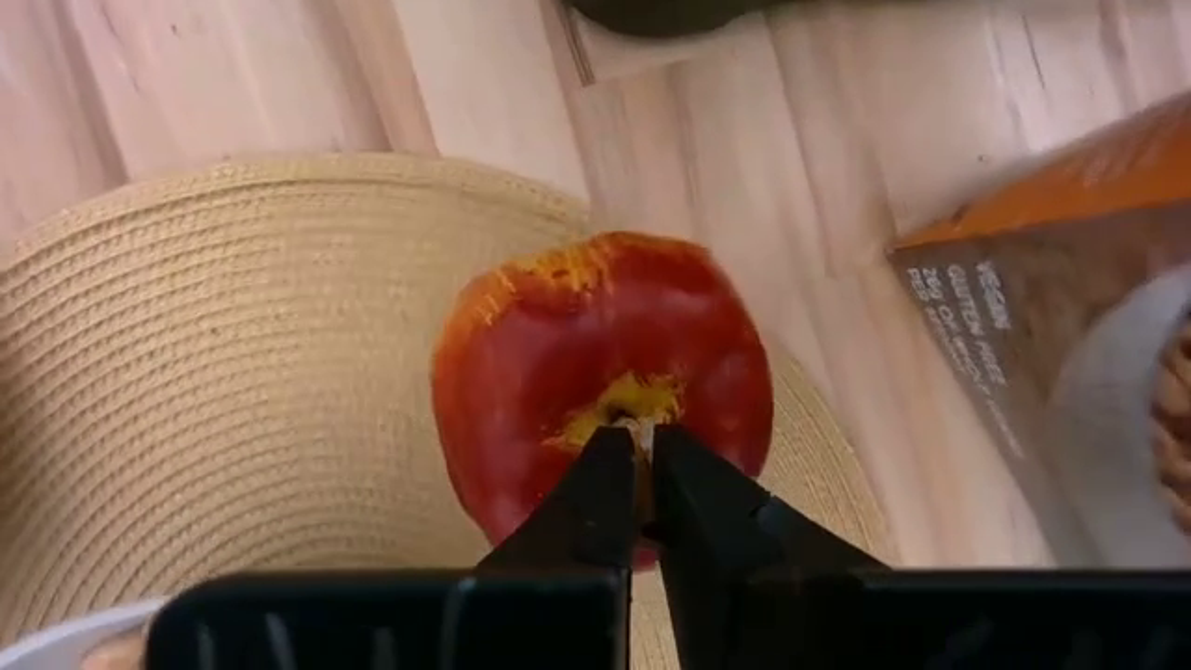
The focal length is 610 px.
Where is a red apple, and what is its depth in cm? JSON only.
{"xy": [602, 332], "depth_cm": 10.6}
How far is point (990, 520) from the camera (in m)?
0.213
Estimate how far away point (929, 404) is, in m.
0.209
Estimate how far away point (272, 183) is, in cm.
18.7
